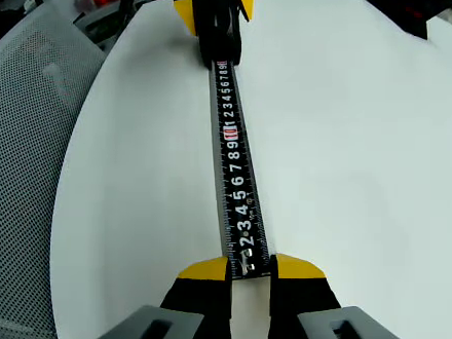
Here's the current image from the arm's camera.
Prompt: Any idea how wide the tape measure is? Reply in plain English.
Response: The physical width of the tape measure comes out to 2.5 centimeters.

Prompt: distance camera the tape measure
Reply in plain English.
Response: The tape measure appears at a camera distance of 11.8 centimeters.

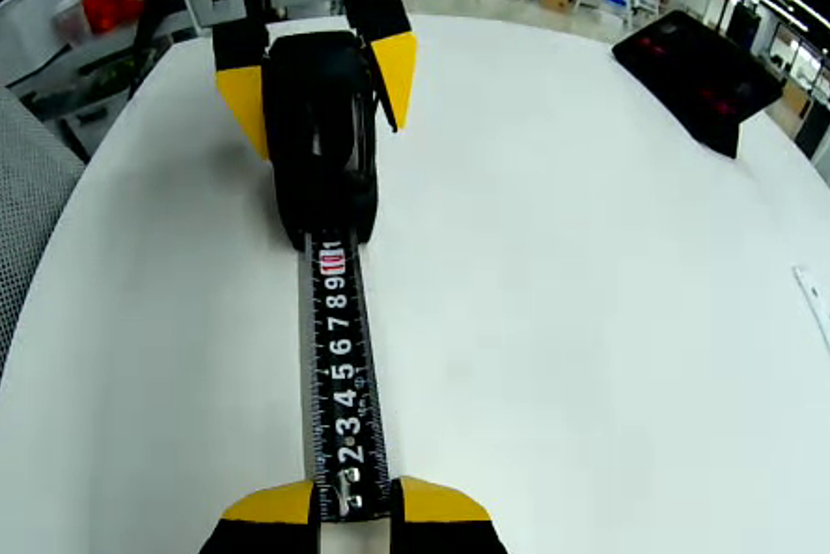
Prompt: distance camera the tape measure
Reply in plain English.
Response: The tape measure appears at a camera distance of 13.1 centimeters.

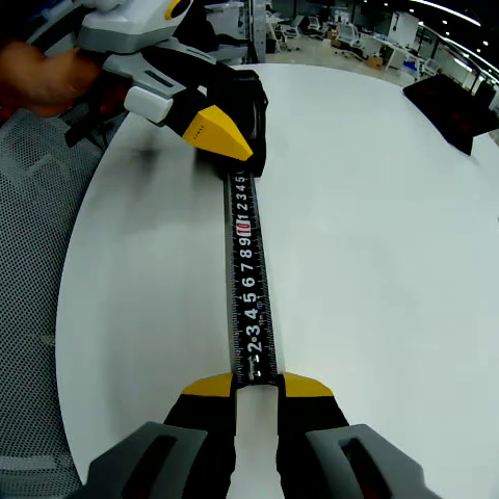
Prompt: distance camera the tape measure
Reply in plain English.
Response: The tape measure appears at a camera distance of 12.3 centimeters.

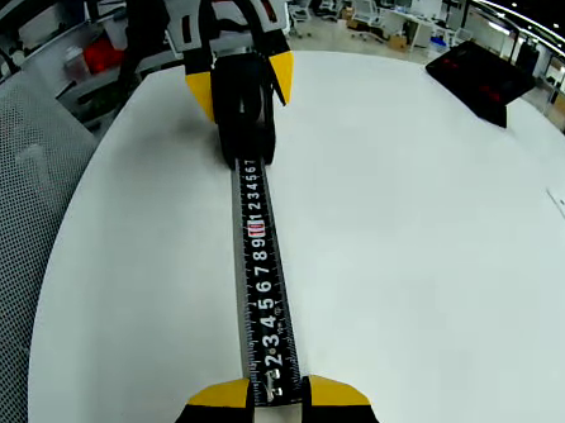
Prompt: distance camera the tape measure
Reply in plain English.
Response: The tape measure appears at a camera distance of 11.7 centimeters.

